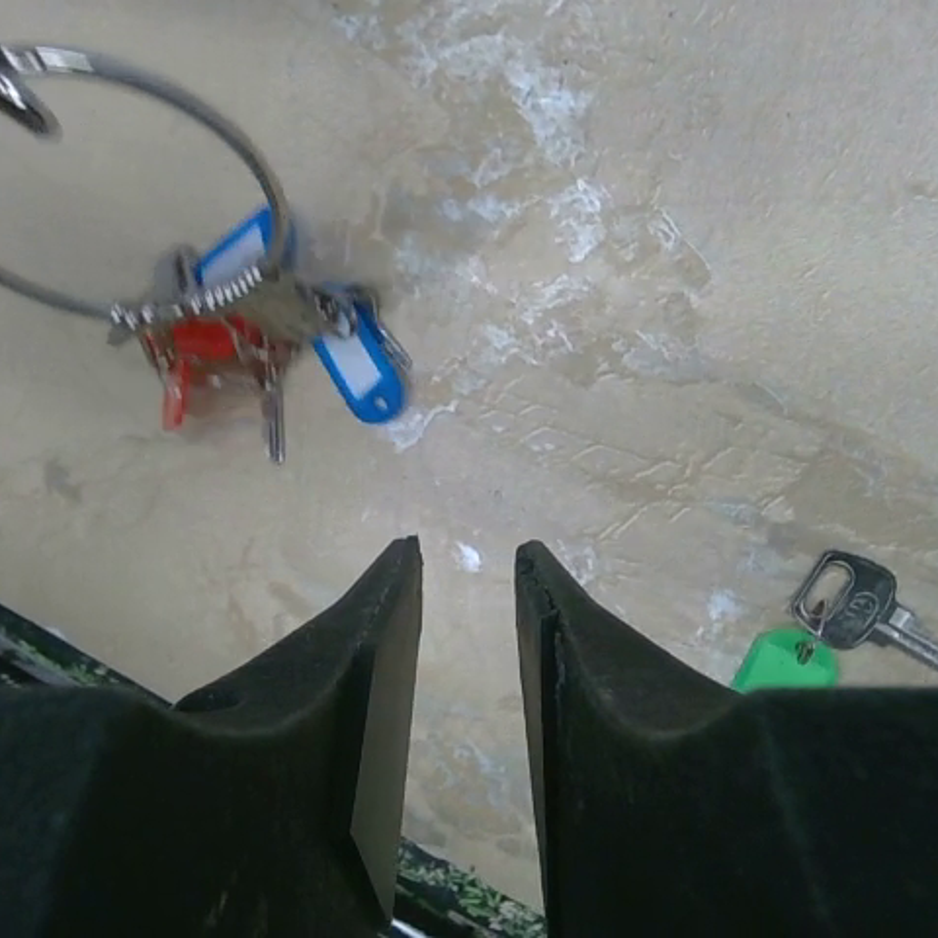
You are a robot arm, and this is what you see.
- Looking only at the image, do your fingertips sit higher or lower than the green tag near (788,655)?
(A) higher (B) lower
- A
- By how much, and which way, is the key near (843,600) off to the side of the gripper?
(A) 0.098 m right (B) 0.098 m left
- A
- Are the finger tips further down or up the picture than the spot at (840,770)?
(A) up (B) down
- A
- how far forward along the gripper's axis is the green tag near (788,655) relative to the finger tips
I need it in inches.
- 0.3 in
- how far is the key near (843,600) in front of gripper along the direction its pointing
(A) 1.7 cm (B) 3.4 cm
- A
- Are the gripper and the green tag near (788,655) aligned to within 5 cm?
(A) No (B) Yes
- A
